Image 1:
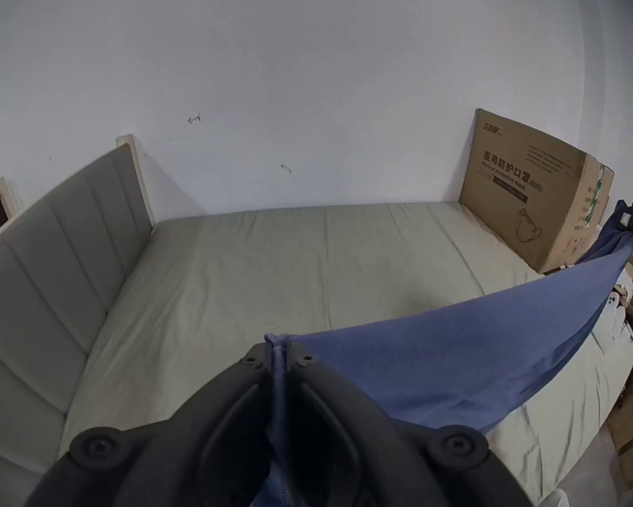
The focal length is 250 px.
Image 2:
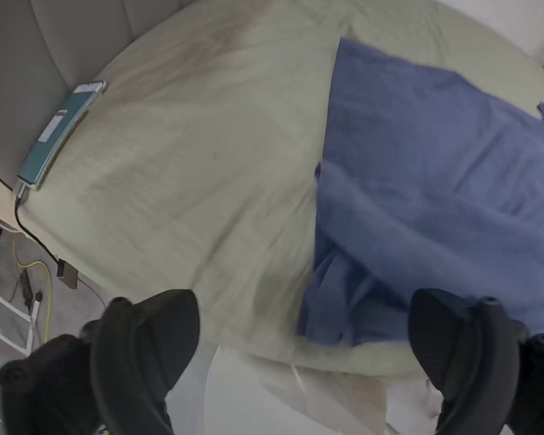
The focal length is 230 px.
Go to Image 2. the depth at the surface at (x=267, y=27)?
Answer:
267 millimetres.
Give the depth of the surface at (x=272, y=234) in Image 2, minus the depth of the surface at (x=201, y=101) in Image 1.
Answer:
-561 millimetres.
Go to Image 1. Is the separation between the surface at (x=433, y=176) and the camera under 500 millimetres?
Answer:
Nope.
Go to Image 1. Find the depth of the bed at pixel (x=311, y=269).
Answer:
722 millimetres.
